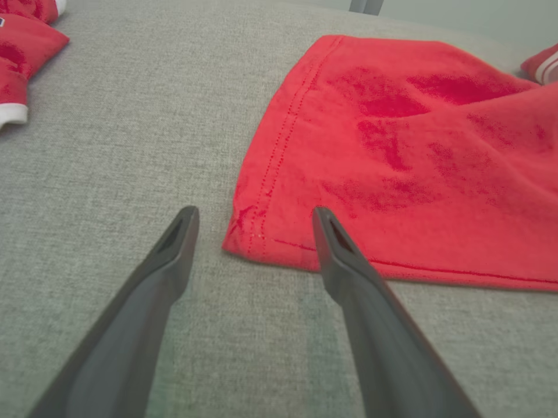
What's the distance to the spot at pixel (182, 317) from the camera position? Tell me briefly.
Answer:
Depth: 9.9 cm.
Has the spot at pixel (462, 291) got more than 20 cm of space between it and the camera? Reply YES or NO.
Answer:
NO.
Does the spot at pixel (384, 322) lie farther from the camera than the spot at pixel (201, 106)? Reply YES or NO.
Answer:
NO.
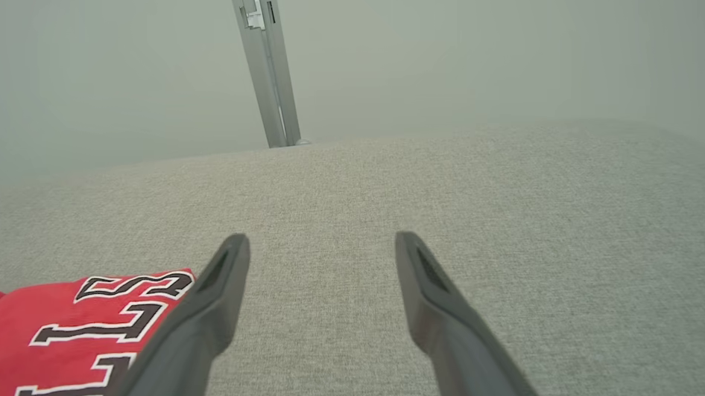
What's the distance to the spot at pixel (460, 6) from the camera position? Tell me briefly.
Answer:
Depth: 64.3 cm.
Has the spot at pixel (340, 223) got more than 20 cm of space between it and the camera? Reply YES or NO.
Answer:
YES.
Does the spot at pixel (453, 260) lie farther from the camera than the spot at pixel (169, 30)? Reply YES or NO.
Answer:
NO.
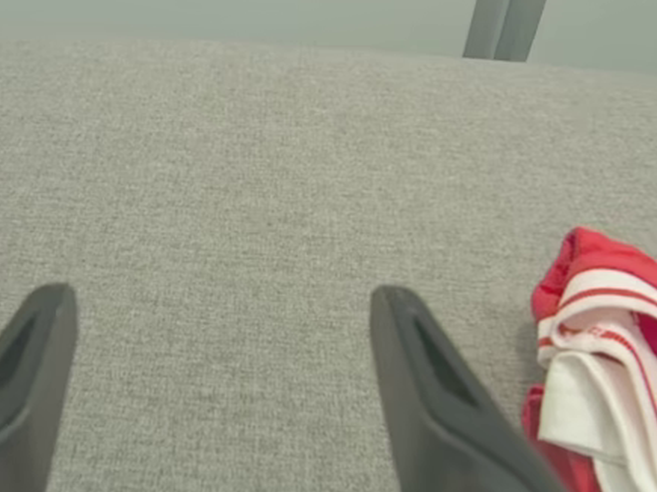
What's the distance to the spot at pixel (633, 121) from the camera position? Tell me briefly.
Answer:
Depth: 38.5 cm.
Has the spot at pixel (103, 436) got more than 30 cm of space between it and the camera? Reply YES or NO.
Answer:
NO.
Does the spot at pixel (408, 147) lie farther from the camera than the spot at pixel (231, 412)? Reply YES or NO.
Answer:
YES.
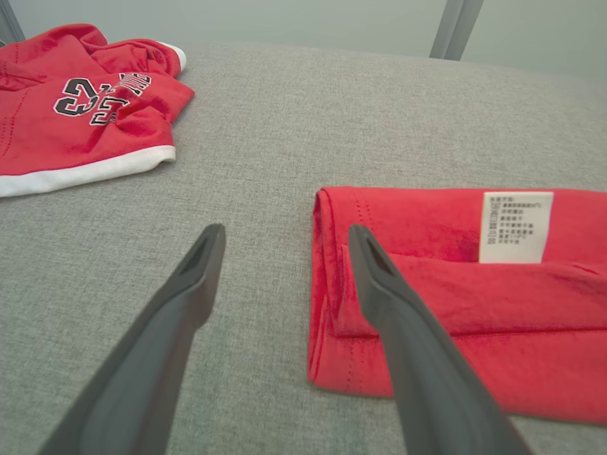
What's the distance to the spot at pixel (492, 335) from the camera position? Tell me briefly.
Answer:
Depth: 13.2 cm.
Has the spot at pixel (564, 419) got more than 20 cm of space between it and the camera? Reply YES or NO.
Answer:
NO.
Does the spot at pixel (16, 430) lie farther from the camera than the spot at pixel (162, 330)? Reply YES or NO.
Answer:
YES.
